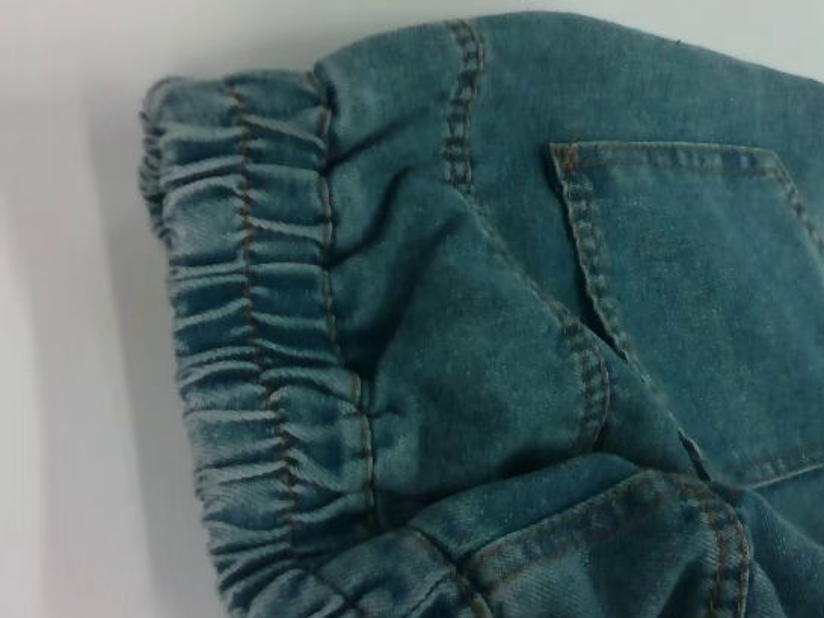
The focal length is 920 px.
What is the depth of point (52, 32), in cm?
20.9
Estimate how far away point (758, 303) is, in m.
0.304
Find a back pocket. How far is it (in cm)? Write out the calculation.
Location: (719, 293)
Opposite edges: (678, 144), (782, 478)
Apparent size = √((782 - 678)² + (478 - 144)²) = 350 px
True size ≈ 11.3 cm
Distance = focal length × true size / apparent size = 920 × 11.3 / 350 = 29.7 cm
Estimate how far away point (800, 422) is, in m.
0.299
